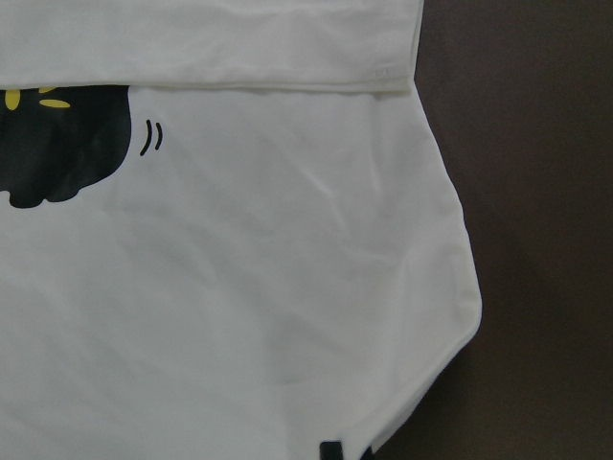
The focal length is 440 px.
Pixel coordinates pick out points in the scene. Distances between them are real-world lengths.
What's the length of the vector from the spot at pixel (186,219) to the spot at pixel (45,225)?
91 mm.
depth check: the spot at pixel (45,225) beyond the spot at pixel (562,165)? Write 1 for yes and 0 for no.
1
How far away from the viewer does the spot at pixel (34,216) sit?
269 mm.
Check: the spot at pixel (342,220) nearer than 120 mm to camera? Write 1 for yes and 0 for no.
0
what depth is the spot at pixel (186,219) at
251 mm.
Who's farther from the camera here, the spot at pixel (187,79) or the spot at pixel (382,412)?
The spot at pixel (187,79).
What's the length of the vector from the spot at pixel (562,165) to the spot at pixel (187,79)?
208 mm.
